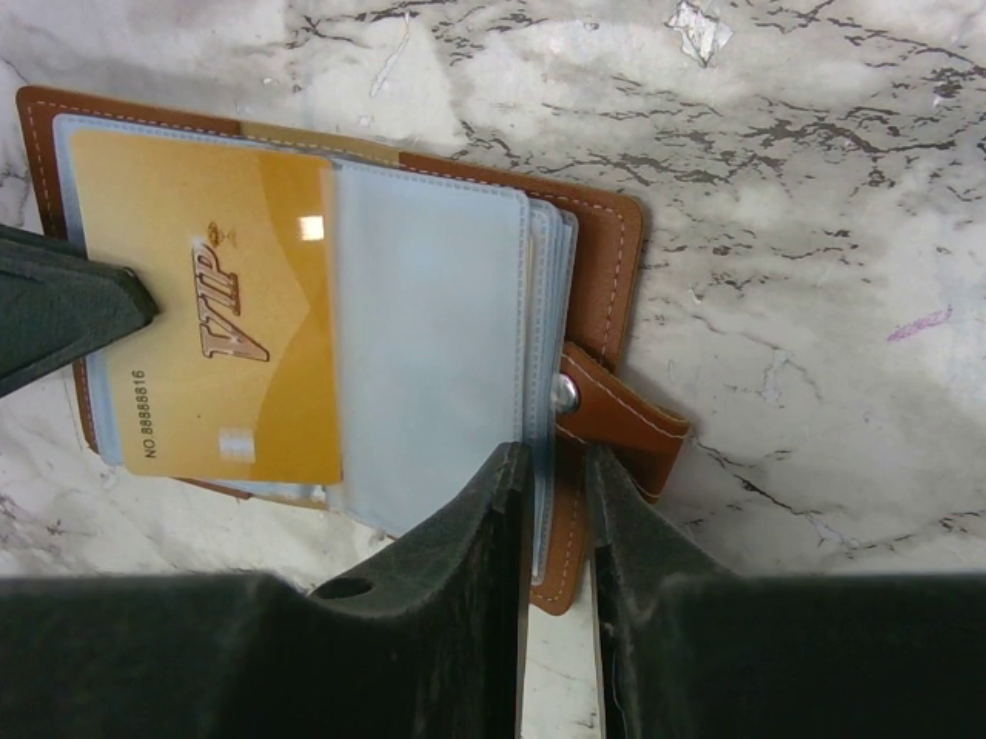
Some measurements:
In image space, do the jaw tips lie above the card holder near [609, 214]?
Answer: no
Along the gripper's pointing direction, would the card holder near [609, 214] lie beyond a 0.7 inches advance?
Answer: yes
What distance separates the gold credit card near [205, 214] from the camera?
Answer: 5.7 inches
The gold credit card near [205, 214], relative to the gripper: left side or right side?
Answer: left
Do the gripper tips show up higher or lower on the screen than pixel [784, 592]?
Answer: higher
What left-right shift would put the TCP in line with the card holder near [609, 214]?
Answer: right 0.4 inches
